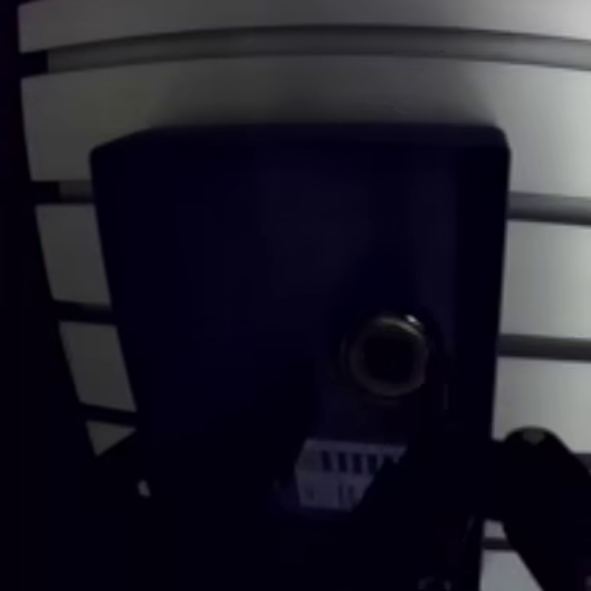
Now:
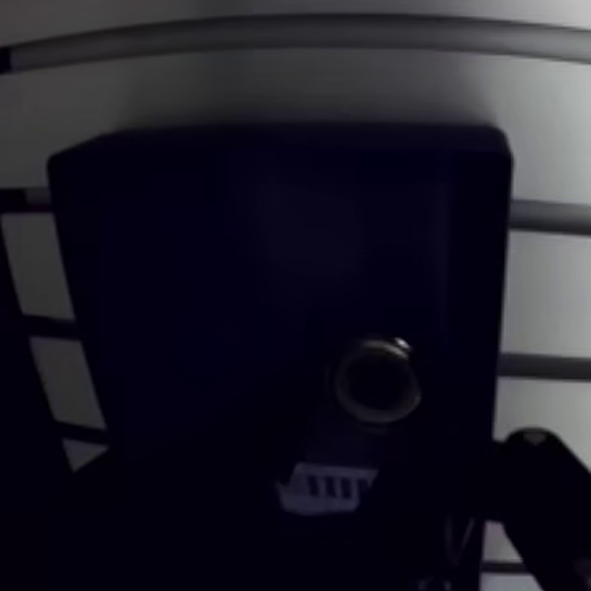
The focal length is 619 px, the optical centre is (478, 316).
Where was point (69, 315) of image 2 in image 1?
[106, 302]
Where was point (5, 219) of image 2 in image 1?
[40, 210]
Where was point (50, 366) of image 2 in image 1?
[78, 350]
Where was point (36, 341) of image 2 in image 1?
[65, 325]
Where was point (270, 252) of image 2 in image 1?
[292, 240]
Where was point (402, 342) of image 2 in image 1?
[413, 320]
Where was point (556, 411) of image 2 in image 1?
[551, 391]
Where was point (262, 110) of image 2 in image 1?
[286, 111]
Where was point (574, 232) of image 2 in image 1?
[568, 222]
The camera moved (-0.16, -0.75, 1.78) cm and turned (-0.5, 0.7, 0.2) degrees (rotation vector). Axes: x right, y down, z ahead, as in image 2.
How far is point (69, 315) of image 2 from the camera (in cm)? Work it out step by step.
In image 1: (106, 302)
Lens distortion: too large to triangulate
Depth by eye ≈ 18.9 cm
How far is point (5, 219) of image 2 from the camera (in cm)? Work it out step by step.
In image 1: (40, 210)
Lens distortion: too large to triangulate
Depth by eye ≈ 17.2 cm
